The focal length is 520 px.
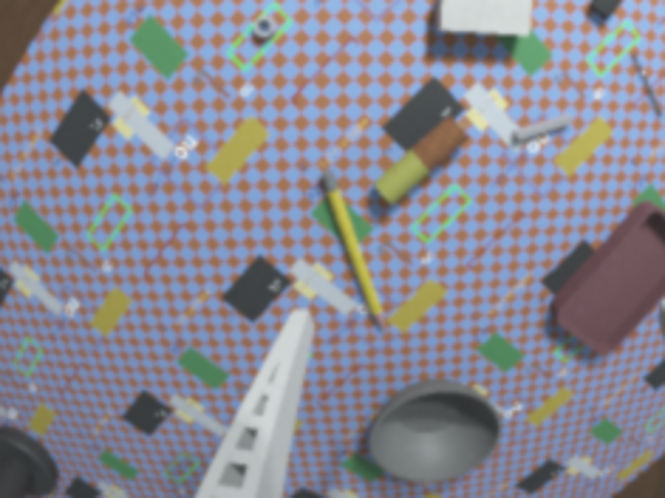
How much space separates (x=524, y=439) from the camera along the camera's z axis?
46.9 centimetres

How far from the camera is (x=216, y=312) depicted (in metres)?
0.410

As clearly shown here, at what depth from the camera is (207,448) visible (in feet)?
1.548

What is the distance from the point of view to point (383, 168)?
36.0 cm

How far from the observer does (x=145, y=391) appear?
0.446m

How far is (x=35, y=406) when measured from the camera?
0.462 meters

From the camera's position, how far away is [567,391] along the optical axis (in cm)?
44.4

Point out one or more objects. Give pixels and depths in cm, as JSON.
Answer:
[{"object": "tray", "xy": [623, 278], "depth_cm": 39.1}, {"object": "pen", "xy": [352, 244], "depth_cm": 37.4}, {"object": "block", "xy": [482, 12], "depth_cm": 29.4}, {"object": "bowl", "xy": [434, 431], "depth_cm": 45.4}, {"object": "battery", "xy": [420, 159], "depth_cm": 33.6}]

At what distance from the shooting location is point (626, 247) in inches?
14.92
